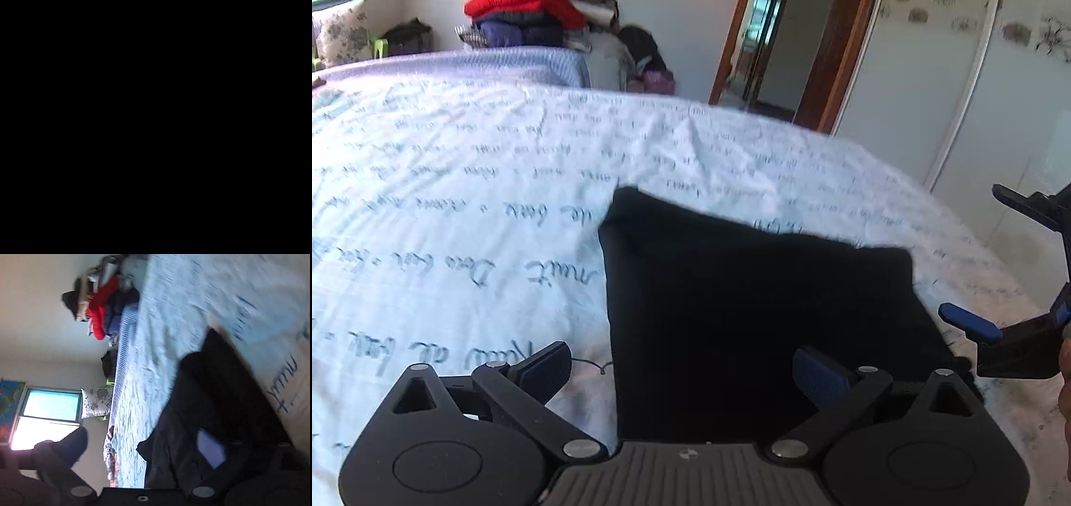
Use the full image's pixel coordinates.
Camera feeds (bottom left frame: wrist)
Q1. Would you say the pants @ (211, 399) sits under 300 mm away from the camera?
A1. Yes.

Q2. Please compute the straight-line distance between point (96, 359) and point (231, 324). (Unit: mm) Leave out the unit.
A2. 3309

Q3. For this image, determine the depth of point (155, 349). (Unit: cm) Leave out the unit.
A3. 45.6

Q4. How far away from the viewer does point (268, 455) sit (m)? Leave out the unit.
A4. 0.079

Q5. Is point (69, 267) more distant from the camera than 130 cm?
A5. Yes.

